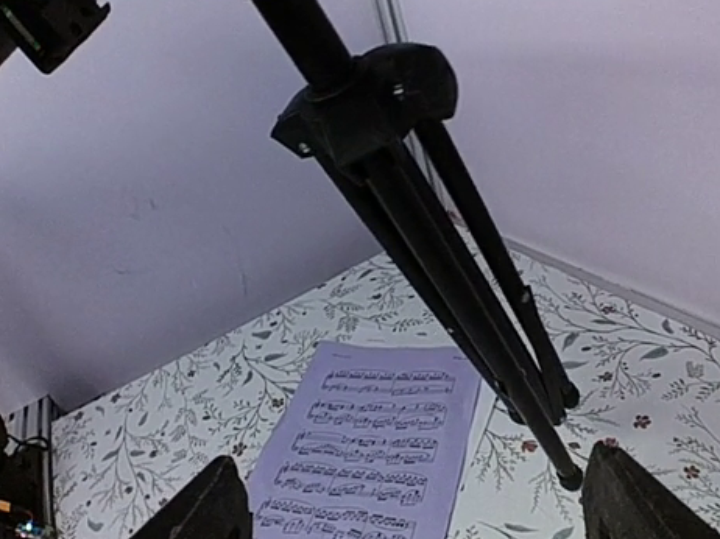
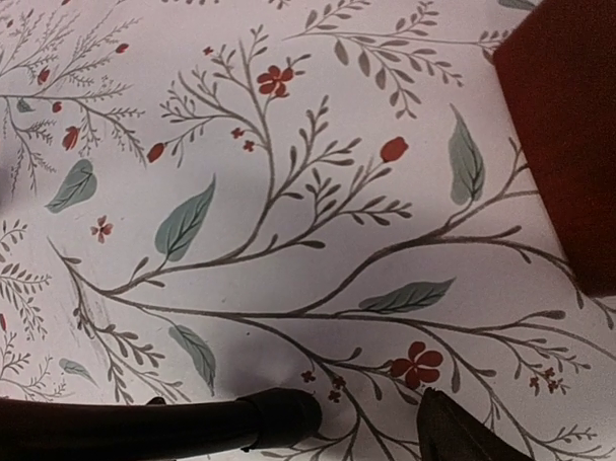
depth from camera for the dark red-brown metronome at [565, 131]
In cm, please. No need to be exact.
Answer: 7cm
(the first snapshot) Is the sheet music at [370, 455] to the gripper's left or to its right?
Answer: left
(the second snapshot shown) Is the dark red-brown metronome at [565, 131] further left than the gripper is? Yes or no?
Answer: no
